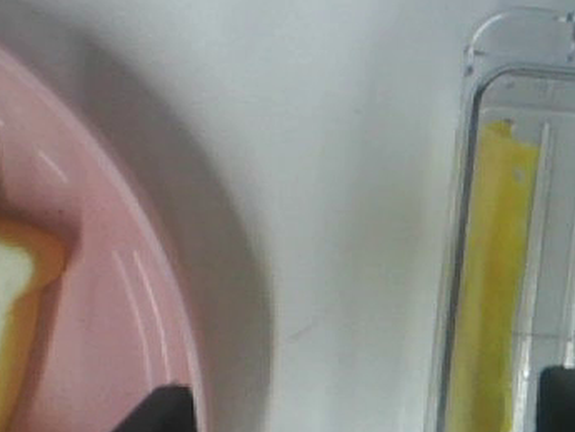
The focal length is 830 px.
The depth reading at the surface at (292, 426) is 22.1 cm.
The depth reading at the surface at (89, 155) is 19.9 cm.
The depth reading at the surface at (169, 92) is 21.3 cm.
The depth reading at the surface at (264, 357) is 21.9 cm.
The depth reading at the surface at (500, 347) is 13.8 cm.
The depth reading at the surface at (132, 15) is 21.1 cm.
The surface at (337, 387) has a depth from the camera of 21.8 cm.
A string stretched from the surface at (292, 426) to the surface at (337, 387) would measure 1.6 cm.
